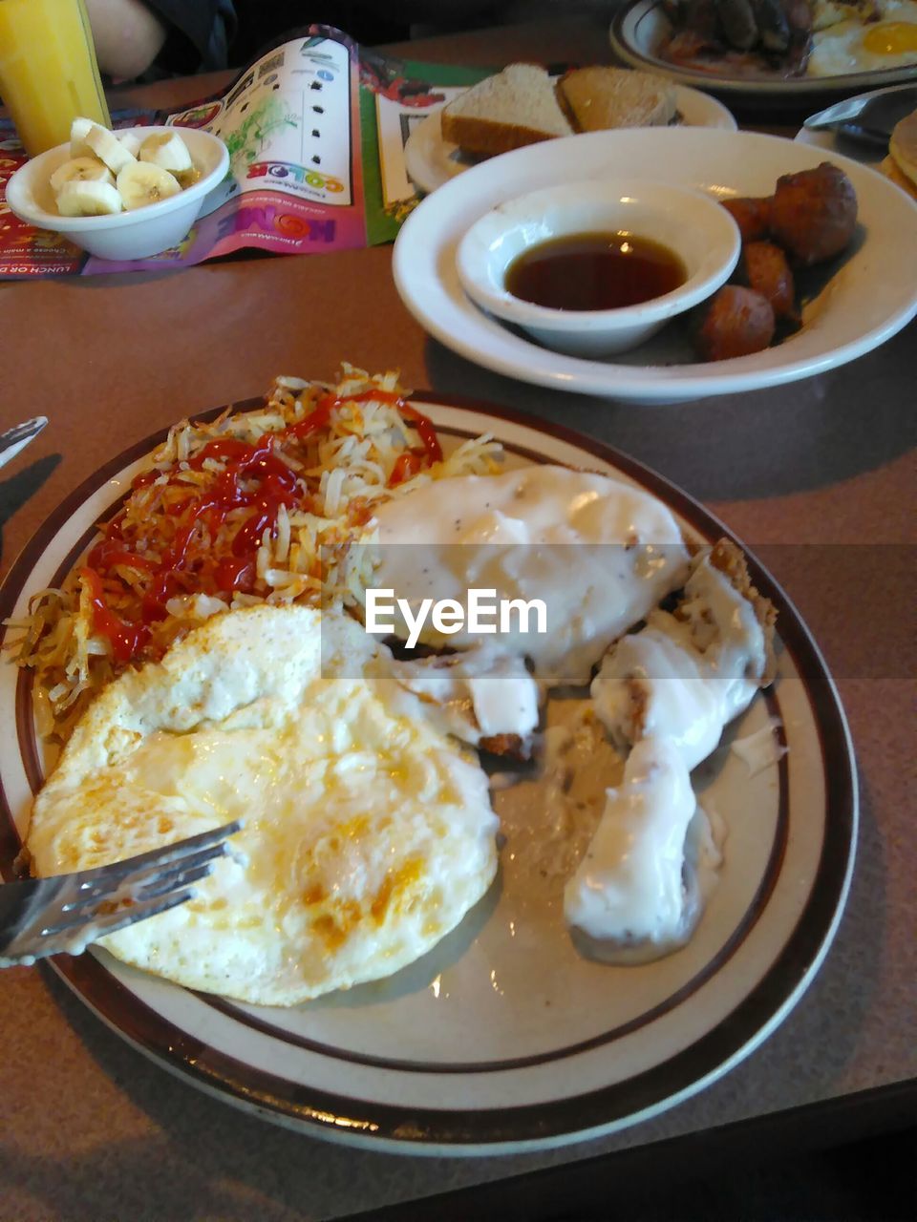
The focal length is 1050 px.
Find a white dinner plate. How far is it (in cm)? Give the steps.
Location: (451, 159)
Edge pixels: (405, 159), (725, 108)
Size in pixels = sqrt((725 - 405)^2 + (159 - 108)^2) = 324 px
Physical size ≈ 17.1 cm
Depth = focal length * physical size / size in pixels = 1050 * 17.1 / 324 = 55.4 cm
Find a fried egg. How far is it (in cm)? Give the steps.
Location: (295, 793)
Edge pixels: (71, 738), (493, 877)
Size in pixels = sqrt((493 - 71)^2 + (877 - 738)^2) = 444 px
Physical size ≈ 13.3 cm
Depth = focal length * physical size / size in pixels = 1050 * 13.3 / 444 = 31.5 cm
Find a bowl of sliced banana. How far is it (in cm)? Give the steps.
Location: (118, 187)
Edge pixels: (7, 201), (226, 170)
Size in pixels = sqrt((226 - 7)^2 + (201 - 170)^2) = 221 px
Physical size ≈ 11.0 cm
Depth = focal length * physical size / size in pixels = 1050 * 11.0 / 221 = 52.3 cm
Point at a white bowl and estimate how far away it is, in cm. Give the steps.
Location: (598, 214)
Edge pixels: (458, 273), (740, 239)
Size in pixels = sqrt((740 - 458)^2 + (273 - 239)^2) = 284 px
Physical size ≈ 12.0 cm
Depth = focal length * physical size / size in pixels = 1050 * 12.0 / 284 = 44.4 cm
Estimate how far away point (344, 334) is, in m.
0.492
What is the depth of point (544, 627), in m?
0.344
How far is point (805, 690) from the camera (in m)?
0.321
